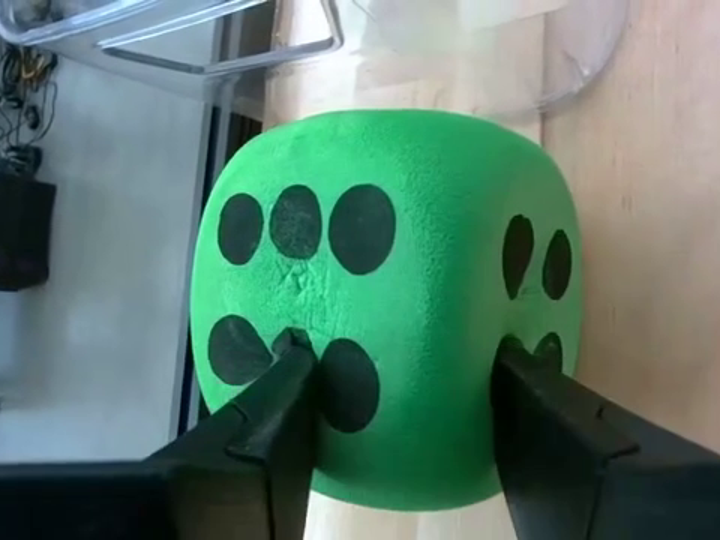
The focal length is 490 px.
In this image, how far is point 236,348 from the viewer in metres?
0.107

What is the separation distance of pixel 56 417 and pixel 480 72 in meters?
2.422

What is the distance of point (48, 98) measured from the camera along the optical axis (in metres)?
2.284

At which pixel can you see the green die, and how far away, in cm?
(377,293), 8.7 cm

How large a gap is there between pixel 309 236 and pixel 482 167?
1.37 inches

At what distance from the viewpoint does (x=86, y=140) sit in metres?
2.074

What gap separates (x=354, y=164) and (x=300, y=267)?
23mm

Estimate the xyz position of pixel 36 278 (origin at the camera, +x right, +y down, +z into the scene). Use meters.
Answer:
(-1.473, 0.037, 2.192)

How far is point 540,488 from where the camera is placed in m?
0.073

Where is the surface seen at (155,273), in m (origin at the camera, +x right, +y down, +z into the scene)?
(-0.736, 0.013, 1.741)

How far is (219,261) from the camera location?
109 mm

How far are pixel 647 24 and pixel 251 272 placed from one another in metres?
0.117

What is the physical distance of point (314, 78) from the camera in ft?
0.594

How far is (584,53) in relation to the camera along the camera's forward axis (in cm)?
13.1

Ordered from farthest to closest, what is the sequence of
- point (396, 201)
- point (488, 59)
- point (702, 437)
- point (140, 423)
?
point (140, 423), point (488, 59), point (702, 437), point (396, 201)

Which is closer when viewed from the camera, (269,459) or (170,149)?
(269,459)

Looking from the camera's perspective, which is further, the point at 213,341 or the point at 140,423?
the point at 140,423

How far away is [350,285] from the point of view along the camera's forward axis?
9.0 centimetres
